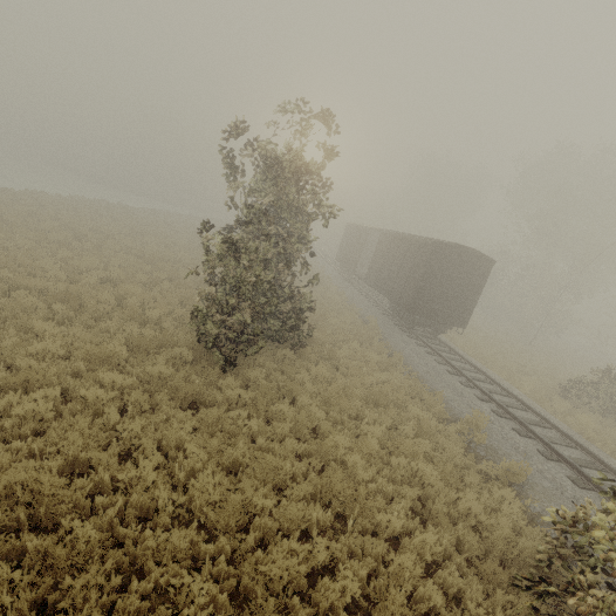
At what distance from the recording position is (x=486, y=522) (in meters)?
7.05

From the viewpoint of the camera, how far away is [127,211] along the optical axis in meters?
34.9

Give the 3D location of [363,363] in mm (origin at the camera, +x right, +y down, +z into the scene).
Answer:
(1999, 2040, 13593)

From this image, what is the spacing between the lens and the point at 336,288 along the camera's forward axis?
27272mm

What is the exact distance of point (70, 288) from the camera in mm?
11550

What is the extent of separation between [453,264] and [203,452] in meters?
15.7

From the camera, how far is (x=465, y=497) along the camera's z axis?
25.3ft

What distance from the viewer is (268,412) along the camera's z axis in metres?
8.46

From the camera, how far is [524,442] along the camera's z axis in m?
10.7

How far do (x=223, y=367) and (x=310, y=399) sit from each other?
2502 mm

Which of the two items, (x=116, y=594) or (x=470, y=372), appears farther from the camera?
(x=470, y=372)

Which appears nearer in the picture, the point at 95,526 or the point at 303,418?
the point at 95,526

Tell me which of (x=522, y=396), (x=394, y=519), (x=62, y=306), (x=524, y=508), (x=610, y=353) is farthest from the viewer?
(x=610, y=353)

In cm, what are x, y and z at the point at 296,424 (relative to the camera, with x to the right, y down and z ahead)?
(-27, 269, 853)

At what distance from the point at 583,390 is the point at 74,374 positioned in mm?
19743

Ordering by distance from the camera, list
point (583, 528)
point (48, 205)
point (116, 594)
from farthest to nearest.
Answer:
1. point (48, 205)
2. point (583, 528)
3. point (116, 594)

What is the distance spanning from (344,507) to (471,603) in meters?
2.32

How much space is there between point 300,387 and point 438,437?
13.1ft

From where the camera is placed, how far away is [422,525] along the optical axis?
264 inches

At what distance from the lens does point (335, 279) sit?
33017 millimetres

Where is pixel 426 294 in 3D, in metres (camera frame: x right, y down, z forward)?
(5.86, -0.63, 18.80)

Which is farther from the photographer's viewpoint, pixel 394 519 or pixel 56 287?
pixel 56 287
